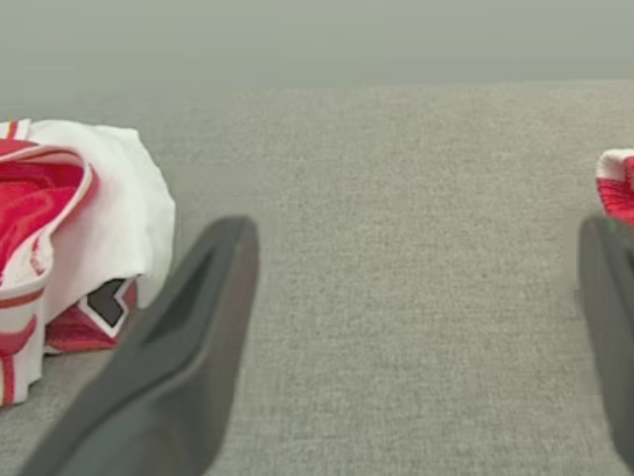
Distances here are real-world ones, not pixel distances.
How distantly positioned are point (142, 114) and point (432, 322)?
0.258 m

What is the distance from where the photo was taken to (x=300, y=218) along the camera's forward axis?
1.166 ft

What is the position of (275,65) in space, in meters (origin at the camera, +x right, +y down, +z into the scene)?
(-0.039, -0.174, 0.811)

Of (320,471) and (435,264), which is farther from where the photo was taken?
(435,264)

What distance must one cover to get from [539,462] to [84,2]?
68.1 centimetres

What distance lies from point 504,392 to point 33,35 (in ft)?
2.250

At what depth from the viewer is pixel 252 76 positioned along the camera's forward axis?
818mm

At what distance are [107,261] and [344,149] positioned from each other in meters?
0.154

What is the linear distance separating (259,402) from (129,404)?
196 mm

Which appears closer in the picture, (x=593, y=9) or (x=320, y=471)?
(x=320, y=471)

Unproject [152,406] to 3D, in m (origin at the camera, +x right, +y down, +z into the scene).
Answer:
(-0.015, 0.016, 0.078)

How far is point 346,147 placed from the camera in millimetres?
411

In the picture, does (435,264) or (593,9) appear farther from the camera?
(593,9)

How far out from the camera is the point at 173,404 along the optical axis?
0.081 meters

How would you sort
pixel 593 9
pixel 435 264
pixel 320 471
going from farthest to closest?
1. pixel 593 9
2. pixel 435 264
3. pixel 320 471

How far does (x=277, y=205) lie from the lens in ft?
1.203

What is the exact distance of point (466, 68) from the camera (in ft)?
2.630

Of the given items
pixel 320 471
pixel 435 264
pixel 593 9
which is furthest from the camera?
pixel 593 9

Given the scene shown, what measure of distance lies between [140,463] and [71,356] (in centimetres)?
23.6

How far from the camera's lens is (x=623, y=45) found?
0.780m

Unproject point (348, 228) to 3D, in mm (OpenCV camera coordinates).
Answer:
(14, -4, 345)

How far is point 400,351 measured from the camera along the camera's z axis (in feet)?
0.925

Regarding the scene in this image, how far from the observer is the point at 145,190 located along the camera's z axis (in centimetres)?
32.5
